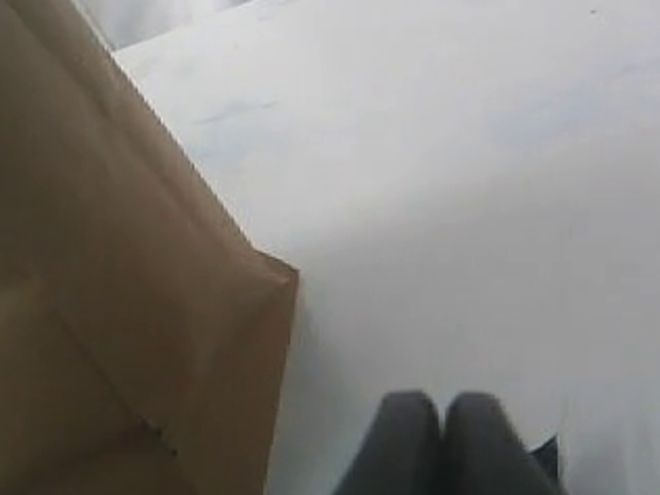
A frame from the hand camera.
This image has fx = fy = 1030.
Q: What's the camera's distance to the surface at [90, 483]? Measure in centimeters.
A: 34.0 centimeters.
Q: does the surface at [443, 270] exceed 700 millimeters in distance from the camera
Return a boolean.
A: False
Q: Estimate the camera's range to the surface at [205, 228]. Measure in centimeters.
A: 38.2 centimeters.
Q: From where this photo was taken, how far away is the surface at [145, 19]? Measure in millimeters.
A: 937 millimeters.
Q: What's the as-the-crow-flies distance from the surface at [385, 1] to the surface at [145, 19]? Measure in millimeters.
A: 335 millimeters.
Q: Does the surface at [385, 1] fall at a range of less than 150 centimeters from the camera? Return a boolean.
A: True
